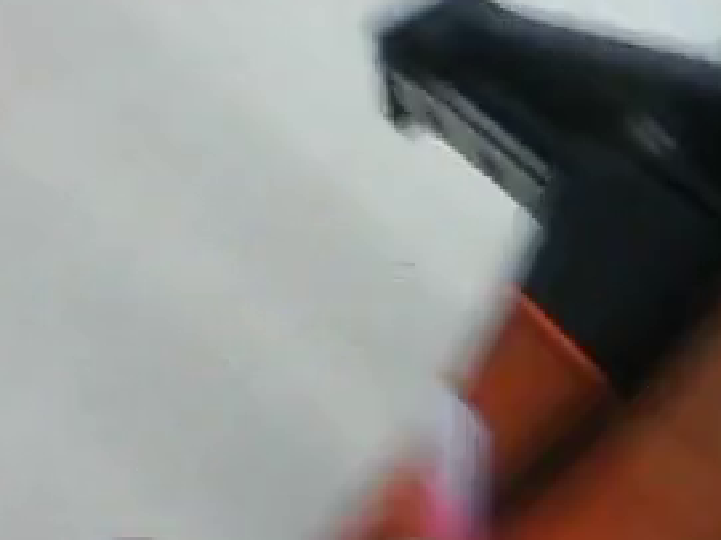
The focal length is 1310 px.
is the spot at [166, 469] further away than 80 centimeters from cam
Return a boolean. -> False
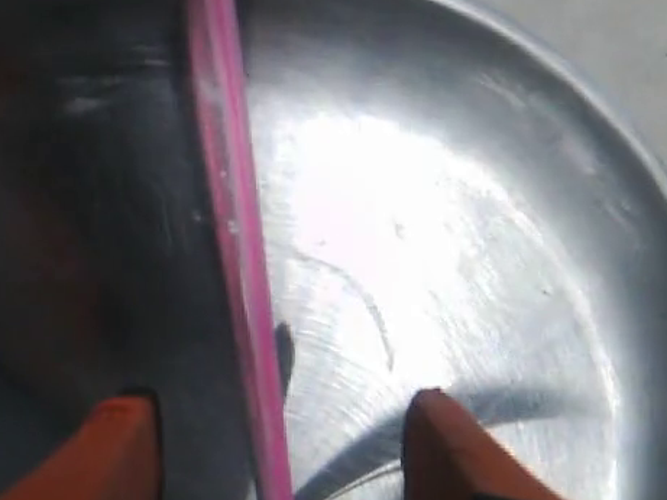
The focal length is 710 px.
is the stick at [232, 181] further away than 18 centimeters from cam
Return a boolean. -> False
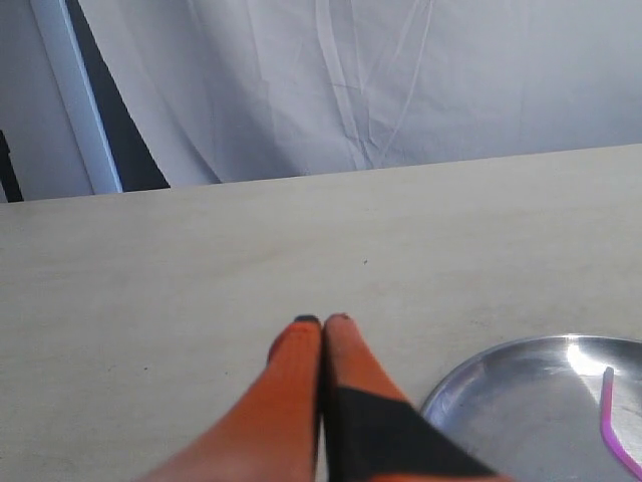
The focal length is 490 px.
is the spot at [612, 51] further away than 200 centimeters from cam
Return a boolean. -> False
